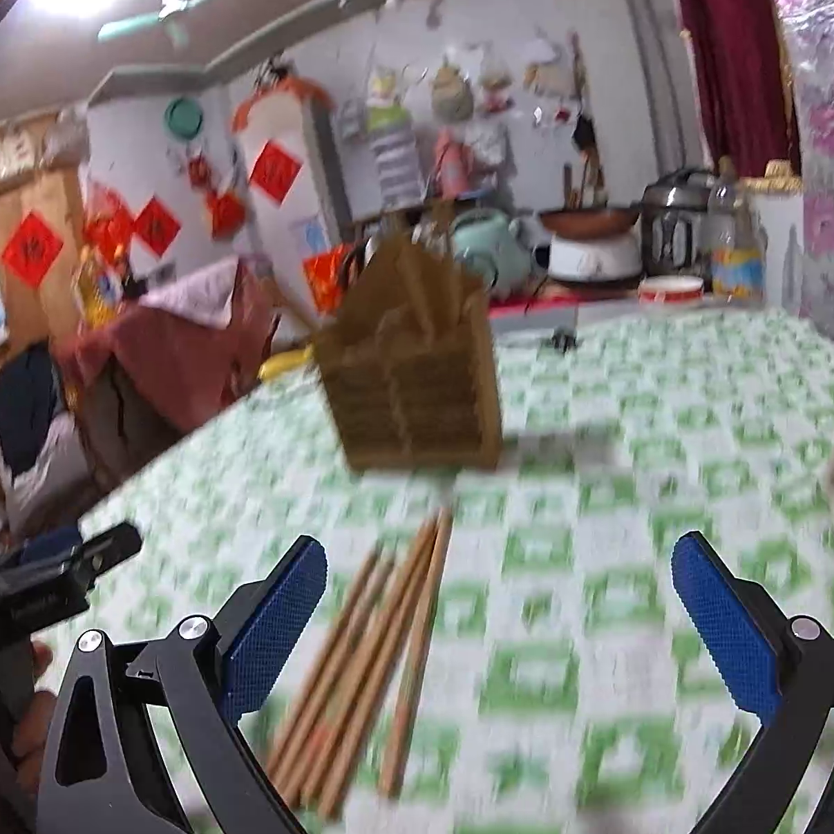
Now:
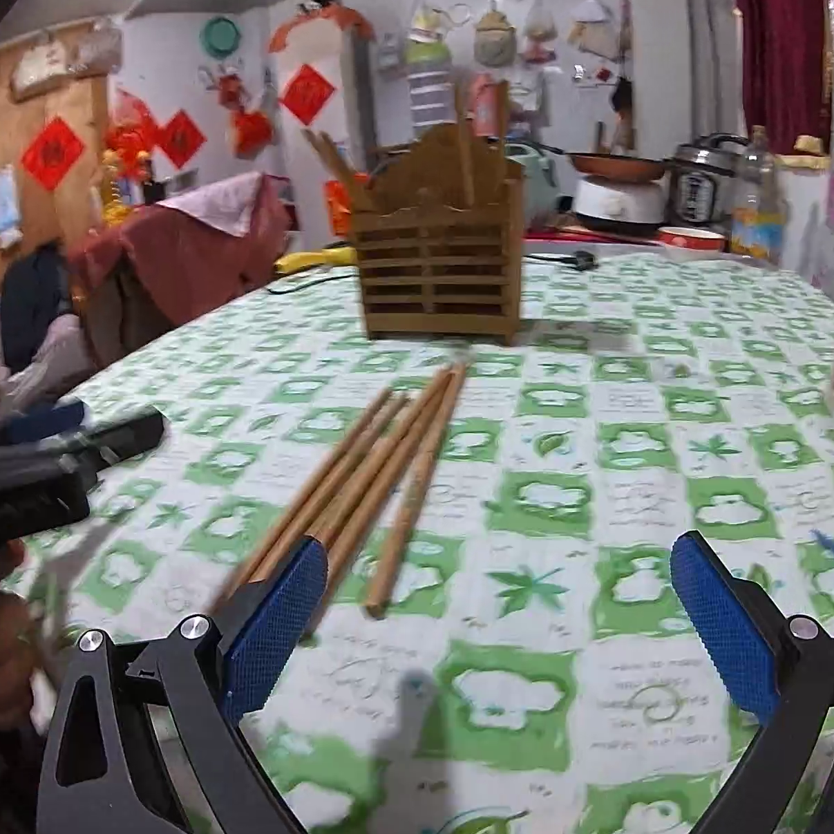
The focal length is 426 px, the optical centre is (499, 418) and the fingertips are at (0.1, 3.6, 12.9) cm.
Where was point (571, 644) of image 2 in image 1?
[560, 816]
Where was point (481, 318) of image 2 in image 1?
[460, 452]
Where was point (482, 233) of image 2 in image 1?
[449, 362]
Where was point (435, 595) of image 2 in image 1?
[439, 781]
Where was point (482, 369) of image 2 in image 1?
[468, 511]
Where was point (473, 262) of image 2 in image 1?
[444, 393]
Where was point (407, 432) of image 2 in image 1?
[399, 603]
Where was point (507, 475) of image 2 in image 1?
[497, 652]
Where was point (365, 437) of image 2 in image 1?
[359, 611]
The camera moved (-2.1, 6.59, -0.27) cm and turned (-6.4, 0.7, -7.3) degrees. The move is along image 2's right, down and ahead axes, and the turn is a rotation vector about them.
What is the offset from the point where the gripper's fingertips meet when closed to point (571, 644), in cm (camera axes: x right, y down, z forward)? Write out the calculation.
In image 1: (560, 816)
Lens distortion: too large to triangulate
Depth ~ 12.7 cm
Right of the camera ~ 2.4 cm
Down from the camera ~ 7.6 cm
Offset = (right, down, depth) - fingertips = (2.4, 7.6, 12.7) - (0.1, 3.6, 12.9) = (2.3, 4.0, -0.2) cm
If I closed now, would that point be between the fingertips? no
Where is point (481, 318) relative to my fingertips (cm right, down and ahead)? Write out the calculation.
In image 1: (460, 452)
Lens distortion: small
With the camera's turn undone = (460, 452) rotated by (6.4, -0.7, 7.3) degrees = (454, 399)
Disparity in y = 399 - 318 = 81 px
Pixels from centre = 399 - 418 = -19 px
Depth = (focal length * move down - pixels from centre * move ahead) / disparity = (426 * 6.59 - (-19) * (-0.27)) / 81 = (2807.34 - 5.13) / 81 = 2802.21 / 81 = 34.6 cm
Right of the camera ~ -1.5 cm
Down from the camera ~ -8.3 cm
Offset = (right, down, depth) - fingertips = (-1.5, -8.3, 34.6) - (0.1, 3.6, 12.9) = (-1.6, -11.9, 21.7) cm
If I closed now, would that point be between the fingertips? no
